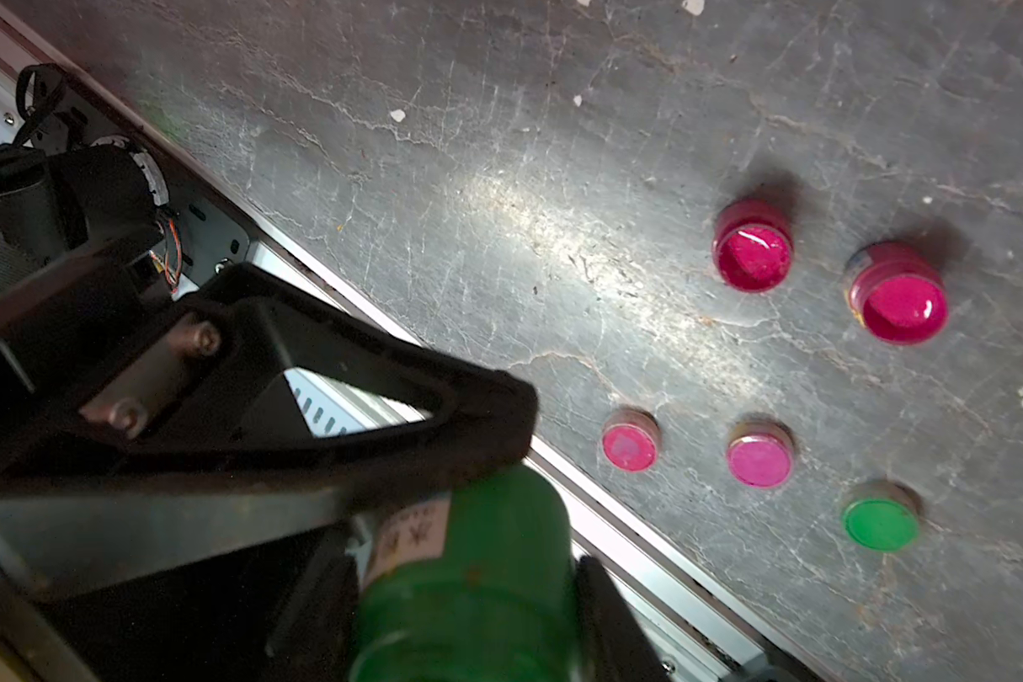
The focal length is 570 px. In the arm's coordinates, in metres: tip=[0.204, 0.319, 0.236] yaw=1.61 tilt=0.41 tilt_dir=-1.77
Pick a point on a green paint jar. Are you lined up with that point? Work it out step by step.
Green paint jar: pixel (460, 644)
Going straight down, the gripper lands at: (474, 594)
Error right in the picture ≈ 0.006 m (measured parallel to the ground, though from here the point appears left of the landing spot)
Error up in the picture ≈ 0.015 m (measured parallel to the ground, though from here the point appears below the landing spot)
Picture right, in the arm's axes = (cos(yaw), sin(yaw)) = (cos(1.61), sin(1.61)) = (-0.039, 0.999)
Picture up, in the arm's axes = (-sin(yaw), cos(yaw)) = (-0.999, -0.039)
Move = error right × picture right + error up × picture up = 0.006 × (-0.039, 0.999) + 0.015 × (-0.999, -0.039) = (-0.015, 0.005) m
Target = tip + move = (0.204, 0.319) + (-0.015, 0.005) = (0.189, 0.324) m
Distance to move = √((-0.015)² + 0.005²) = 0.016 m
Lined up (within 0.02 m)? 0.016 < 0.02, so yes
